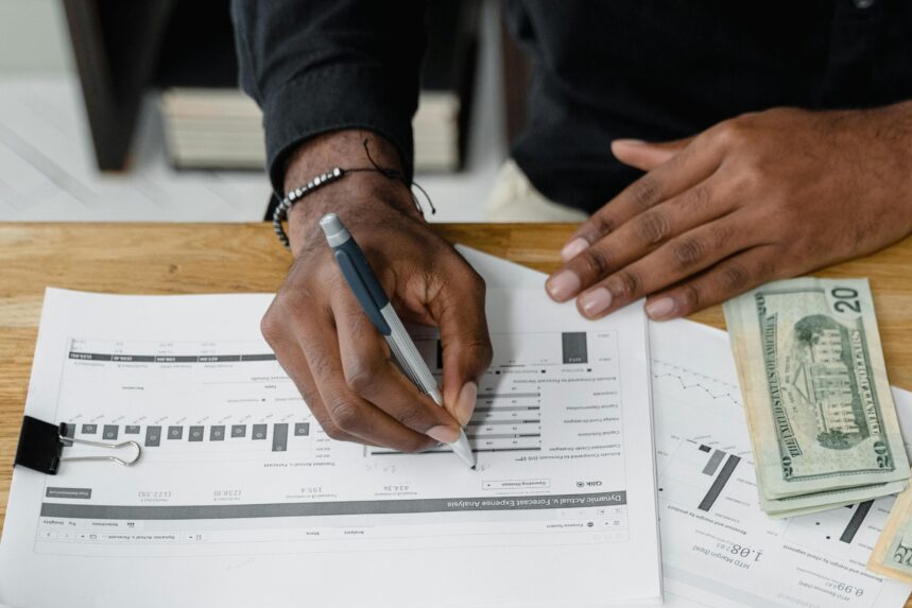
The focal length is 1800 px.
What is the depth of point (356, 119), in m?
0.99
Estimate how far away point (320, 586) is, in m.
0.84
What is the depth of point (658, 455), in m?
0.88
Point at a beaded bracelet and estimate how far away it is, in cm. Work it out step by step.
Location: (336, 177)
Edge pixels: (272, 212), (416, 181)
Size in pixels = sqrt((416 - 272)^2 + (212 - 181)^2) = 147 px
True size ≈ 8.0 cm
Distance from the camera = focal length * true size / size in pixels = 1800 * 8.0 / 147 = 98.0 cm
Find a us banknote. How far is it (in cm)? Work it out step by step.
Location: (816, 395)
Edge pixels: (790, 279), (841, 503)
Size in pixels = sqrt((841 - 790)^2 + (503 - 279)^2) = 230 px
True size ≈ 11.4 cm
Distance from the camera = focal length * true size / size in pixels = 1800 * 11.4 / 230 = 89.2 cm
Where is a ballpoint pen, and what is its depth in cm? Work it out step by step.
Location: (383, 316)
Edge pixels: (323, 216), (472, 468)
Size in pixels = sqrt((472 - 323)^2 + (468 - 216)^2) = 293 px
True size ≈ 14.0 cm
Distance from the camera = focal length * true size / size in pixels = 1800 * 14.0 / 293 = 86.0 cm
